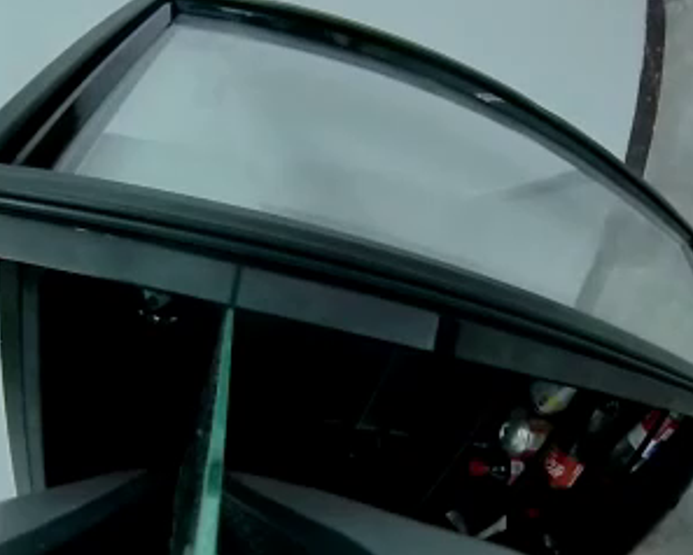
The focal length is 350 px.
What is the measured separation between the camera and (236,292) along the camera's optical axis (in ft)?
0.479

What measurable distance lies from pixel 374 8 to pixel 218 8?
0.279 m

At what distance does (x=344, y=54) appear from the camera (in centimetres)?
38.2

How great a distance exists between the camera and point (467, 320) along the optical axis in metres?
0.180

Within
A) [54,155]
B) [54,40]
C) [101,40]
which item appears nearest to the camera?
[54,155]

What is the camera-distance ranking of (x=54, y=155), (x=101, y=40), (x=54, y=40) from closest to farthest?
(x=54, y=155) < (x=101, y=40) < (x=54, y=40)

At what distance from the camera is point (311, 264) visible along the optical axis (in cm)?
14.4

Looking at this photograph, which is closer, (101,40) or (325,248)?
(325,248)

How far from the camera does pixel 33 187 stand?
9.8 cm

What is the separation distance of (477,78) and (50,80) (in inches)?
17.96

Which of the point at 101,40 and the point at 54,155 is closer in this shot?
the point at 54,155

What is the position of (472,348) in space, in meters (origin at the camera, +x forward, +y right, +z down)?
(0.194, 0.067, 0.036)

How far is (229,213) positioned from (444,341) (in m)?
0.122

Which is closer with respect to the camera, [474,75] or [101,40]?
[101,40]

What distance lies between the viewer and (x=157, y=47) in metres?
0.257

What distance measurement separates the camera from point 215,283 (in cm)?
14.1

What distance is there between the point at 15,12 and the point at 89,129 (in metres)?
0.507

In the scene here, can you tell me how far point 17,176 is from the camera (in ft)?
0.318

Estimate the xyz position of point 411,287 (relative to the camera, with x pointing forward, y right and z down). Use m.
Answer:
(0.162, 0.028, 0.004)

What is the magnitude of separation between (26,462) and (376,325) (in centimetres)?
29.9

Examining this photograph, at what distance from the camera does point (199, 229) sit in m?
0.125

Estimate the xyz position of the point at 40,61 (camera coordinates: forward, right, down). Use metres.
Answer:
(0.368, -0.433, -0.367)

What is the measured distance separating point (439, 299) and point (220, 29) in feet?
1.160
